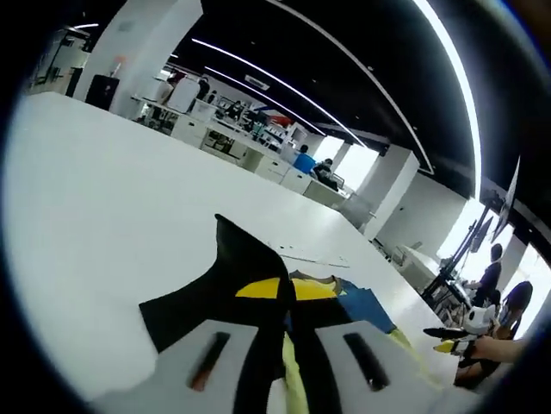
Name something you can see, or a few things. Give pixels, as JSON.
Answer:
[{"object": "white table", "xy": [95, 189]}]

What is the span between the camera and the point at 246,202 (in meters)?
0.546

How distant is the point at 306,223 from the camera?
0.657 meters

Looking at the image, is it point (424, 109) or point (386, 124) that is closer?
point (424, 109)

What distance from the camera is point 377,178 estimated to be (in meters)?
4.119

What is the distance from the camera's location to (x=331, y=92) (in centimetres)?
368.1

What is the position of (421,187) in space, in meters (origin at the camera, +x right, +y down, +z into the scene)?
(3.852, -0.407, 4.011)

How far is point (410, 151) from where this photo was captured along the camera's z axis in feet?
11.522

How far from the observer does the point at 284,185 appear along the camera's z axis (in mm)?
2447

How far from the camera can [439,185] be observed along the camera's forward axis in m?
3.558

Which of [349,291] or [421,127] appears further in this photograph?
[421,127]

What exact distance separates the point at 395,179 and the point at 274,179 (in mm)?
3068

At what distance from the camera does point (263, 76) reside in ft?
14.855

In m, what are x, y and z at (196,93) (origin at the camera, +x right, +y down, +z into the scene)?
(-0.992, -1.232, 1.620)

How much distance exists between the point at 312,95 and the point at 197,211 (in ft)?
16.432

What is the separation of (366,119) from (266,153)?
3.086 m

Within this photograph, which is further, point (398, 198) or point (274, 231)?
point (398, 198)

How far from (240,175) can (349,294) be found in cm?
61.9
